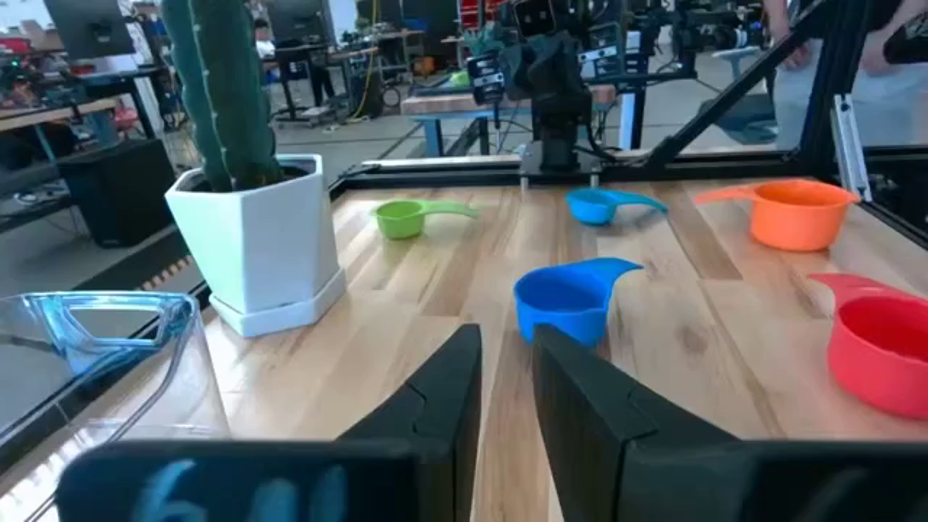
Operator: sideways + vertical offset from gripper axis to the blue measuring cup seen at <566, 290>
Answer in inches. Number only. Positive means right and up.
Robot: 3.0, -4.2
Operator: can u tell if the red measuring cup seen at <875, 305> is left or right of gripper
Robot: right
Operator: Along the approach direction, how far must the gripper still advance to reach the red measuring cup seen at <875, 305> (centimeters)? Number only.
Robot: 20.2
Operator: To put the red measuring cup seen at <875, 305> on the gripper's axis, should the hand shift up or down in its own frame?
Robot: down
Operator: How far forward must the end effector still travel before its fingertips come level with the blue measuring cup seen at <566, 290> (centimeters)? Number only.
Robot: 28.5
